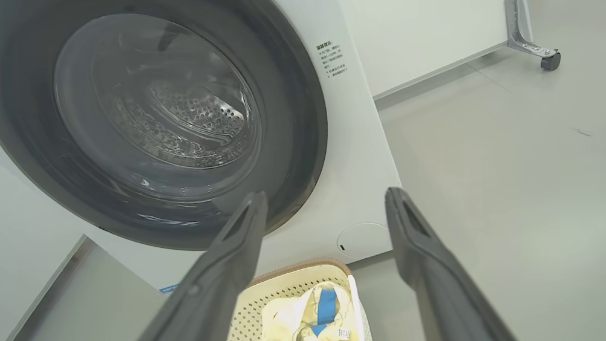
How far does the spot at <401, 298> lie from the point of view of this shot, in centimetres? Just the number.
58
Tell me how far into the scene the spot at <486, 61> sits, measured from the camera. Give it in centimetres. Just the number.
110
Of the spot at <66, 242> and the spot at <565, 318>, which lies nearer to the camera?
spot at <565, 318>
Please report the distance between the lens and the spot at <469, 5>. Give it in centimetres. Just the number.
94
